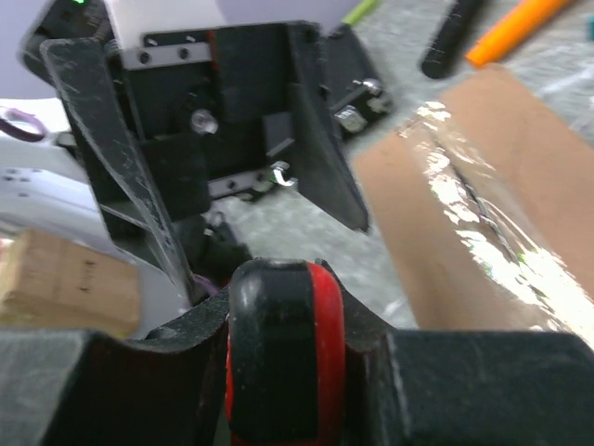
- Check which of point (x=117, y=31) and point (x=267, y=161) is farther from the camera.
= point (x=267, y=161)
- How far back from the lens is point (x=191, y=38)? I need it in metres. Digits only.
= 0.192
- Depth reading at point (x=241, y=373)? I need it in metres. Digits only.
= 0.066
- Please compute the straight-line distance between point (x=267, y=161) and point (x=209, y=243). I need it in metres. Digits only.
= 0.339
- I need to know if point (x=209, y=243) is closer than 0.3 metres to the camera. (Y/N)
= N
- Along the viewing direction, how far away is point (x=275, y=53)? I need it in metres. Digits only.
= 0.207
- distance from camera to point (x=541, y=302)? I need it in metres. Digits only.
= 0.227
